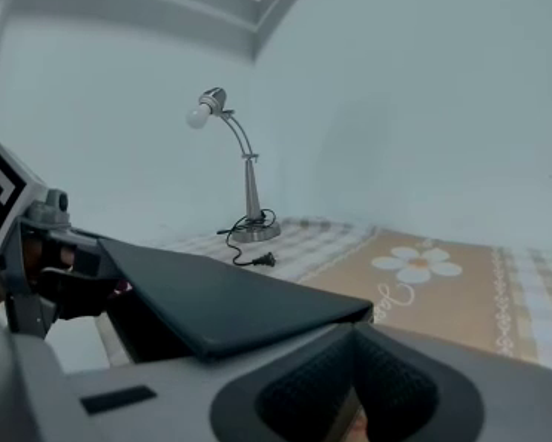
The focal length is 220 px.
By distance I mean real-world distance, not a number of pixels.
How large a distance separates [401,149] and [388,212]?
185 mm

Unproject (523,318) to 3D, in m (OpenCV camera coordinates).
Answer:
(0.291, 0.131, 0.153)

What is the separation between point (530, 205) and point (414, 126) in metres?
0.354

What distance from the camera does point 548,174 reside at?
24.2 centimetres

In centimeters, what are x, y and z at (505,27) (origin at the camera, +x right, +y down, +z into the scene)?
(49.0, -47.7, 23.1)

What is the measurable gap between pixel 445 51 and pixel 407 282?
1.884 feet

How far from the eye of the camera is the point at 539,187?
0.263 m

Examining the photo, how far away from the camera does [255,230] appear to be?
677mm

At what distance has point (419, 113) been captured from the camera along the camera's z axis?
0.451 m

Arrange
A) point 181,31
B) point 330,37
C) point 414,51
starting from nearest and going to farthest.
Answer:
point 414,51
point 330,37
point 181,31

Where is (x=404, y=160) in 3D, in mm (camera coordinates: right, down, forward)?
(331, -163, 508)

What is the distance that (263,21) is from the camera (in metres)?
0.830

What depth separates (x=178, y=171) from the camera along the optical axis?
0.797m

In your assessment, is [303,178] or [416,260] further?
[303,178]

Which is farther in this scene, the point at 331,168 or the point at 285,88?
the point at 285,88

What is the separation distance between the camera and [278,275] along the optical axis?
428 mm

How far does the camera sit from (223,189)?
90.9 centimetres

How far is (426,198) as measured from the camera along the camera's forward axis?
1.577 feet

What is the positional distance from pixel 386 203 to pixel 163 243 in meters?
0.708

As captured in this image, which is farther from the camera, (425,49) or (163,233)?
(163,233)

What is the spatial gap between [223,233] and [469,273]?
0.687 meters

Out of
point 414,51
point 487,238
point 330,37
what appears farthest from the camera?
point 330,37

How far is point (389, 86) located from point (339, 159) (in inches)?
10.43
